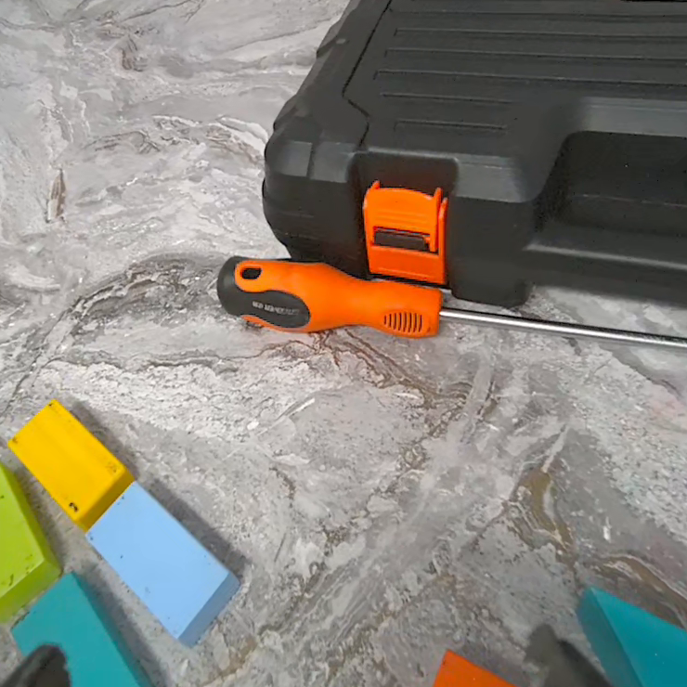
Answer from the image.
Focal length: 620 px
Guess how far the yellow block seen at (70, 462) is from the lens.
Depth: 280 mm.
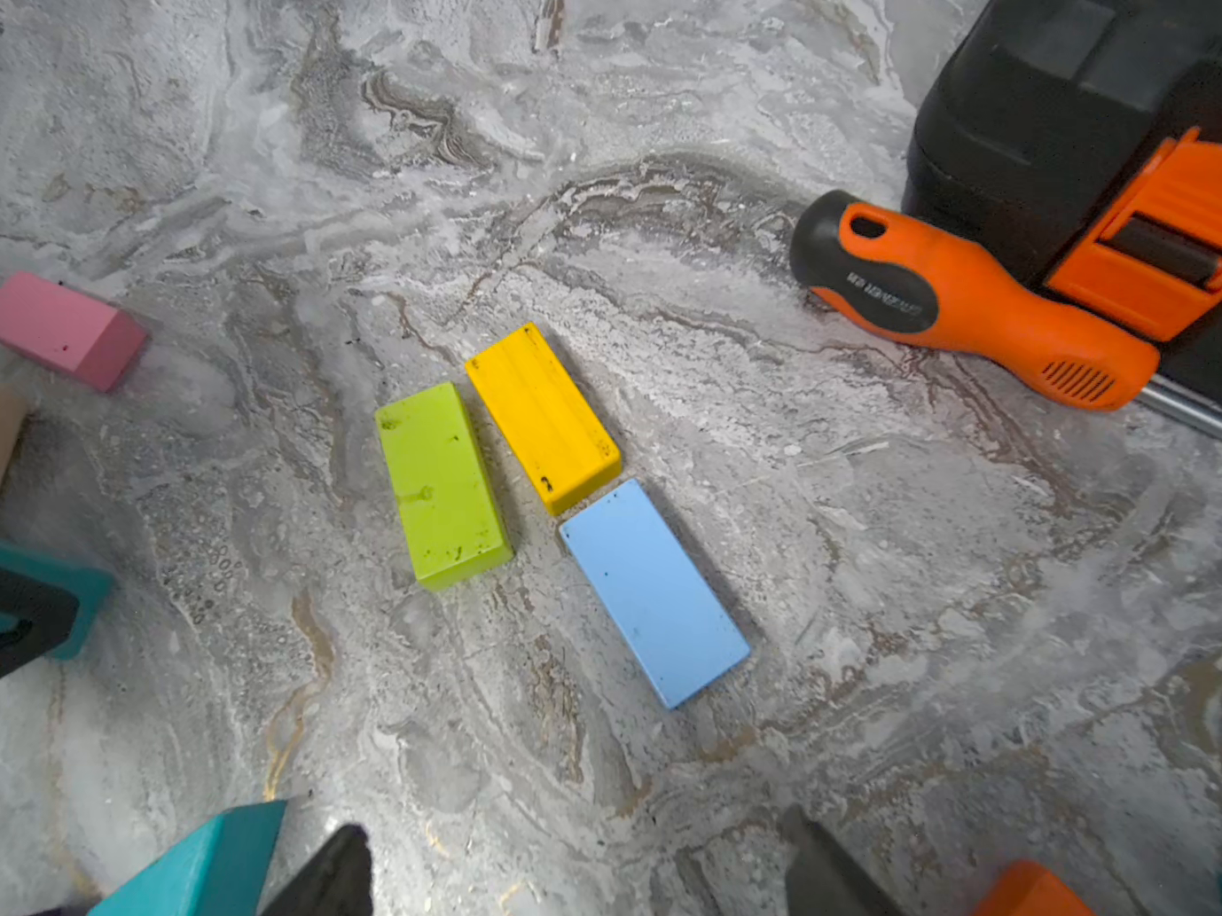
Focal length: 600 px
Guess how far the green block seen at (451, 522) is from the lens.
Depth: 188 mm.
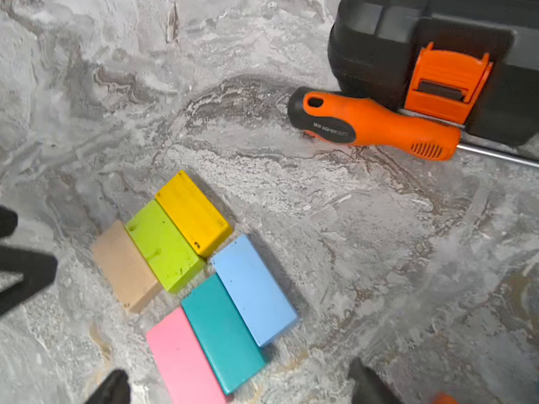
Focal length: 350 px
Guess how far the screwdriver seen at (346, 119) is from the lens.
Depth: 226 mm.
